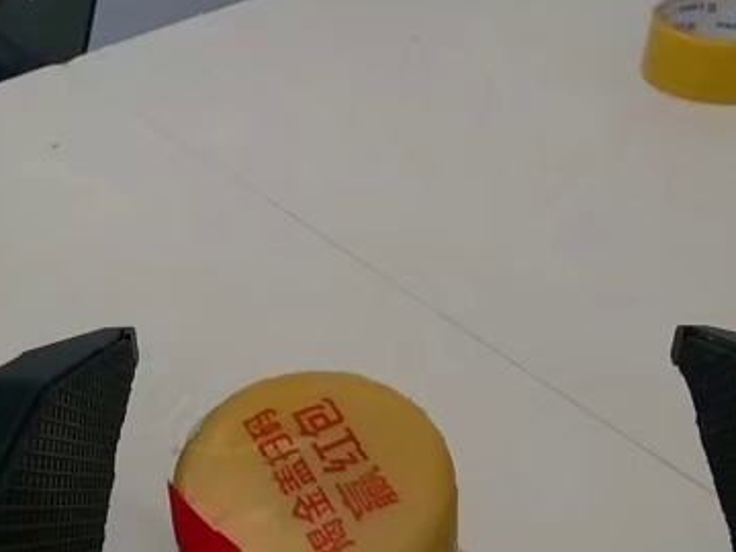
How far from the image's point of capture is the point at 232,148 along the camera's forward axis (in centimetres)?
50.7

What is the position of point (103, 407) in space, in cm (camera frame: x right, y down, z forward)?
(-2.9, 1.4, 8.7)

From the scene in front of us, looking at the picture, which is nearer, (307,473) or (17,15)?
(307,473)

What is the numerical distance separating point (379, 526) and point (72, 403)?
3.3cm

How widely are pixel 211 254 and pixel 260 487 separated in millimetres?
342

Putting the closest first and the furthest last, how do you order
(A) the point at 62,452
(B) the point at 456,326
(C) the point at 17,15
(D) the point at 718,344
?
(A) the point at 62,452 < (D) the point at 718,344 < (B) the point at 456,326 < (C) the point at 17,15

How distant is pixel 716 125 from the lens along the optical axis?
506 millimetres

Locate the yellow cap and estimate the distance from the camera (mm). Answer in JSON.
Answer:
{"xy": [315, 518], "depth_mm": 82}

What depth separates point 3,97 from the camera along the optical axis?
1.903 feet

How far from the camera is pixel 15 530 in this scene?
0.066 meters

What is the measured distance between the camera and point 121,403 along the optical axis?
0.087 m

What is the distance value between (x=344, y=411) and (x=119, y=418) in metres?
0.025

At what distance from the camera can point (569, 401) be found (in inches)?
13.05

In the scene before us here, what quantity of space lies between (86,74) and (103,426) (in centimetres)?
58.1

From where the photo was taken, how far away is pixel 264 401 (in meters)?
0.093

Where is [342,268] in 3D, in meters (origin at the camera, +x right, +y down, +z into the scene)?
(-0.014, -0.004, 0.406)

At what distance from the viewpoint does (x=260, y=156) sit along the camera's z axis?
1.635 feet

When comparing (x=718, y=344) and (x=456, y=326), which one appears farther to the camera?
(x=456, y=326)
